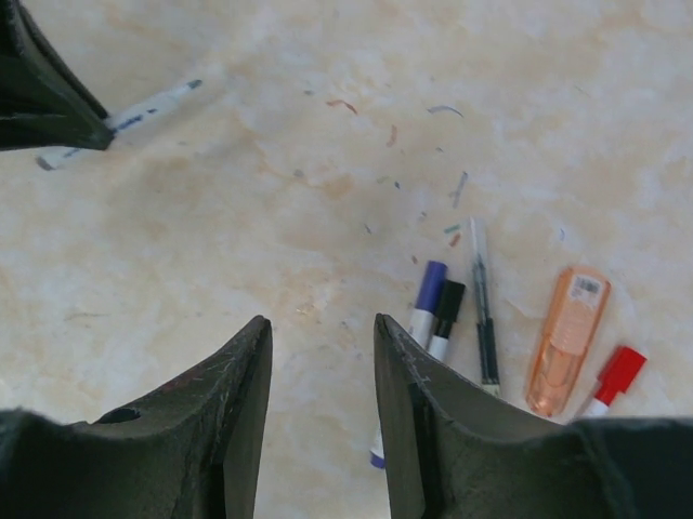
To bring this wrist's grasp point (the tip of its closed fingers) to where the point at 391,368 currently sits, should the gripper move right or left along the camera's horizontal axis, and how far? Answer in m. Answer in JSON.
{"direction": "right", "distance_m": 0.018}

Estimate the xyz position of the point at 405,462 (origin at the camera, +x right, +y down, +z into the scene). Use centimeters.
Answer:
(1.1, 3.7, 8.6)

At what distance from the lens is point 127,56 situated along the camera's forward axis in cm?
33.6

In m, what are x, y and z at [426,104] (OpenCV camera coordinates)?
(0.052, -0.101, 0.306)

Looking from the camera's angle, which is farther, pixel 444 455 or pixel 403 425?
pixel 403 425

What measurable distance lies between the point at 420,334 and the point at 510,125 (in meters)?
0.144

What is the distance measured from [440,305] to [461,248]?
0.040 m

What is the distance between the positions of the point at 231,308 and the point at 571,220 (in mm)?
216

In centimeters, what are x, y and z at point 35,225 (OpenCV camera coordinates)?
(-21.8, -2.4, 32.0)

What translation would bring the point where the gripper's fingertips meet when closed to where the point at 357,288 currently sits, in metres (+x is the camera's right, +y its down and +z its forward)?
(0.014, -0.004, 0.141)

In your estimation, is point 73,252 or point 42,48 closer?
point 42,48

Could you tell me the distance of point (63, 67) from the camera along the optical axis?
0.771ft

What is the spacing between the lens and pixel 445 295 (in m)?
0.273

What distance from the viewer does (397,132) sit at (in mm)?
305

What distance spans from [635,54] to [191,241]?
0.308m

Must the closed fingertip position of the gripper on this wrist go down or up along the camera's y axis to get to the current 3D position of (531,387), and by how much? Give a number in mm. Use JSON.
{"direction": "down", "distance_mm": 50}

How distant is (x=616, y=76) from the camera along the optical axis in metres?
0.297

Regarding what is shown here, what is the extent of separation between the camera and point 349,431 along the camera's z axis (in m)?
0.275

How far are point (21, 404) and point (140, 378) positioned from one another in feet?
0.276

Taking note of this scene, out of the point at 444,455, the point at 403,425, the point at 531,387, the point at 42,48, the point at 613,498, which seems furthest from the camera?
the point at 531,387

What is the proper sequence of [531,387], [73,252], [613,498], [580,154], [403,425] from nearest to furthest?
1. [613,498]
2. [403,425]
3. [531,387]
4. [580,154]
5. [73,252]

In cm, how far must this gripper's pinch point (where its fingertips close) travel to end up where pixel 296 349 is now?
14.4

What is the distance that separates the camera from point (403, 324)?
283mm

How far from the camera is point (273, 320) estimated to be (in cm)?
29.1

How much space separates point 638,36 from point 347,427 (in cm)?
30.6

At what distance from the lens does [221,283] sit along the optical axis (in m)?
0.299

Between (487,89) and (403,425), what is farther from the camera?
(487,89)
